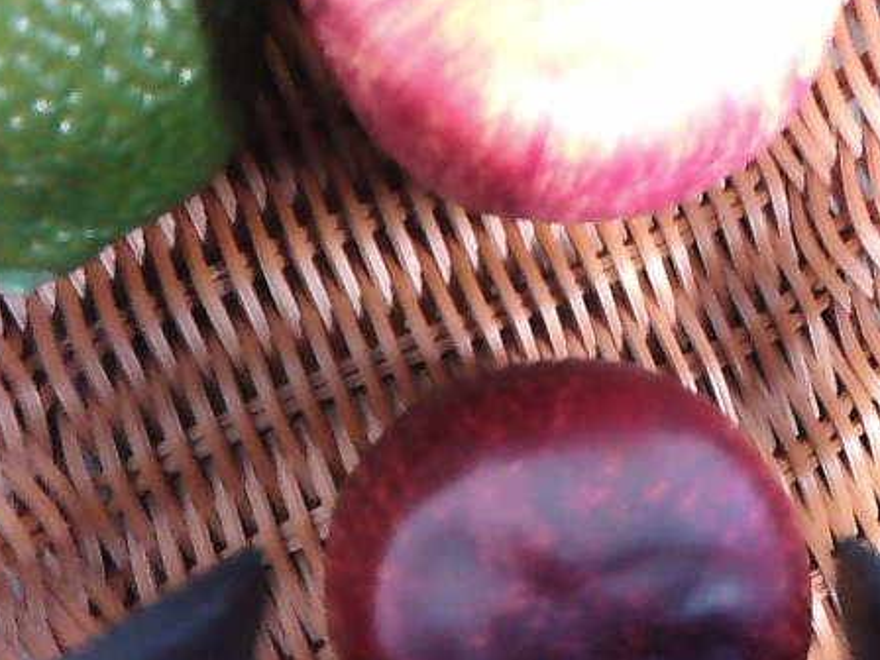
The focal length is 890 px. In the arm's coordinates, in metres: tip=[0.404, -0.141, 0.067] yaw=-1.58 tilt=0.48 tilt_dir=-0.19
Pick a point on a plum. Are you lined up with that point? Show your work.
Plum: at (568, 590)
Spot straight below the gripper: (560, 567)
Error right in the picture ≈ -0.002 m
Error up in the picture ≈ 0.001 m
Picture right, in the arm's axes = (cos(yaw), sin(yaw)) = (cos(-1.58), sin(-1.58)) = (-0.009, -1.000)
Picture up, in the arm's axes = (-sin(yaw), cos(yaw)) = (1.000, -0.009)
Move = error right × picture right + error up × picture up = -0.002 × (-0.009, -1.000) + 0.001 × (1.000, -0.009) = (0.001, 0.002) m
Goal = tip + move = (0.404, -0.141) + (0.001, 0.002) = (0.405, -0.139) m
Length of the move = √(0.001² + 0.002²) = 0.002 m
Lined up (within 0.02 m)? 0.002 < 0.02, so yes
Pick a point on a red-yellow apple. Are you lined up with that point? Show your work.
Red-yellow apple: at (576, 28)
Spot straight below the gripper: (560, 567)
Error right in the picture ≈ -0.002 m
Error up in the picture ≈ 0.059 m
Picture right, in the arm's axes = (cos(yaw), sin(yaw)) = (cos(-1.58), sin(-1.58)) = (-0.009, -1.000)
Picture up, in the arm's axes = (-sin(yaw), cos(yaw)) = (1.000, -0.009)
Move = error right × picture right + error up × picture up = -0.002 × (-0.009, -1.000) + 0.059 × (1.000, -0.009) = (0.059, 0.001) m
Goal = tip + move = (0.404, -0.141) + (0.059, 0.001) = (0.463, -0.140) m
Length of the move = √(0.059² + 0.001²) = 0.059 m
Lined up (within 0.02 m)? 0.059 ≥ 0.02, so no
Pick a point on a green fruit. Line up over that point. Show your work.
Green fruit: at (50, 57)
Spot straight below the gripper: (560, 567)
Error right in the picture ≈ -0.060 m
Error up in the picture ≈ 0.060 m
Picture right, in the arm's axes = (cos(yaw), sin(yaw)) = (cos(-1.58), sin(-1.58)) = (-0.009, -1.000)
Picture up, in the arm's axes = (-sin(yaw), cos(yaw)) = (1.000, -0.009)
Move = error right × picture right + error up × picture up = -0.060 × (-0.009, -1.000) + 0.060 × (1.000, -0.009) = (0.061, 0.059) m
Goal = tip + move = (0.404, -0.141) + (0.061, 0.059) = (0.465, -0.082) m
Length of the move = √(0.061² + 0.059²) = 0.085 m
Already lined up (within 0.02 m)? 0.085 ≥ 0.02, so no
